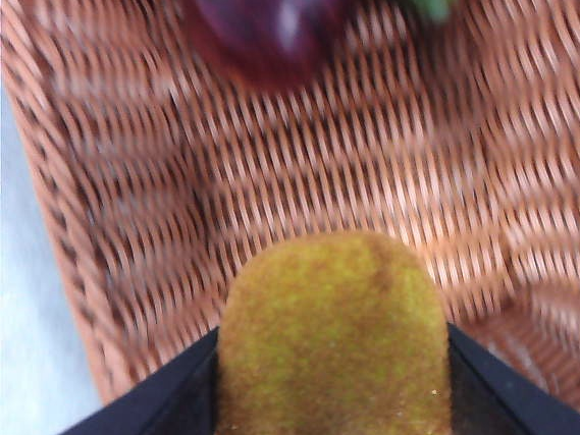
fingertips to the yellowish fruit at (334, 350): 3 cm
